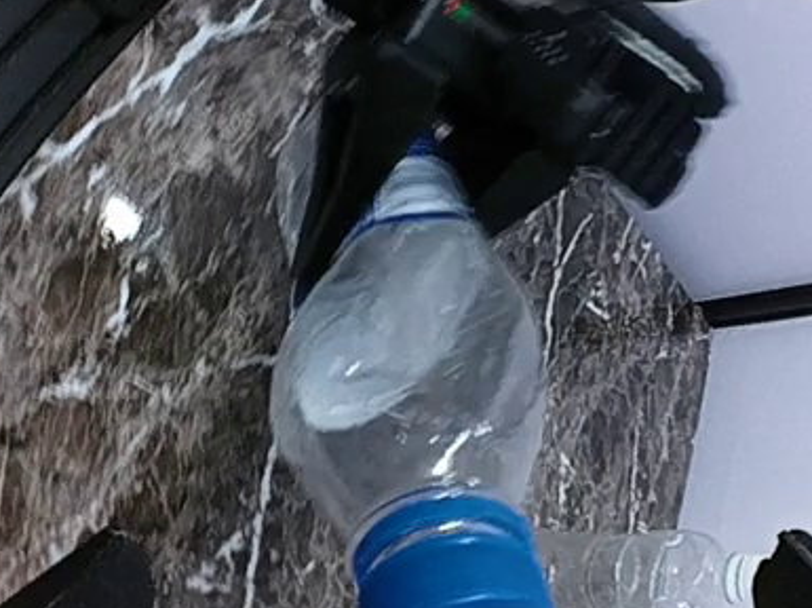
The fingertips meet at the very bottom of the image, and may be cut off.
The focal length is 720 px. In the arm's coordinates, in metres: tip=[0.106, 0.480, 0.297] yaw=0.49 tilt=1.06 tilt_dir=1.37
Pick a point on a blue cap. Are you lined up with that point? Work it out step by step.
Blue cap: pixel (454, 592)
Spot straight below the gripper: (457, 582)
Error right in the picture: about -0.002 m
Error up in the picture: about -0.001 m
Picture right, in the arm's axes = (cos(yaw), sin(yaw)) = (cos(0.49), sin(0.49)) = (0.882, 0.471)
Picture up, in the arm's axes = (-sin(yaw), cos(yaw)) = (-0.471, 0.882)
Move = error right * picture right + error up * picture up = -0.002 * (0.882, 0.471) + (-0.001) * (-0.471, 0.882) = (-0.001, -0.002) m
Target = tip + move = (0.106, 0.480) + (-0.001, -0.002) = (0.105, 0.478) m
Distance to move = sqrt((-0.001)^2 + (-0.002)^2) = 0.002 m
Lined up (within 0.02 m)? 0.002 < 0.02, so yes
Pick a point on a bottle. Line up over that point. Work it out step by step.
Bottle: pixel (406, 404)
Spot straight below the gripper: (457, 582)
Error right in the picture: about 0.017 m (as if seen from straight overhead; perspective puts the point's pixel left of the landing spot)
Error up in the picture: about 0.027 m
Picture right, in the arm's axes = (cos(yaw), sin(yaw)) = (cos(0.49), sin(0.49)) = (0.882, 0.471)
Picture up, in the arm's axes = (-sin(yaw), cos(yaw)) = (-0.471, 0.882)
Move = error right * picture right + error up * picture up = 0.017 * (0.882, 0.471) + 0.027 * (-0.471, 0.882) = (0.002, 0.032) m
Target = tip + move = (0.106, 0.480) + (0.002, 0.032) = (0.108, 0.512) m
Distance to move = sqrt(0.002^2 + 0.032^2) = 0.032 m
Lined up already (within 0.02 m)? 0.032 >= 0.02, so no
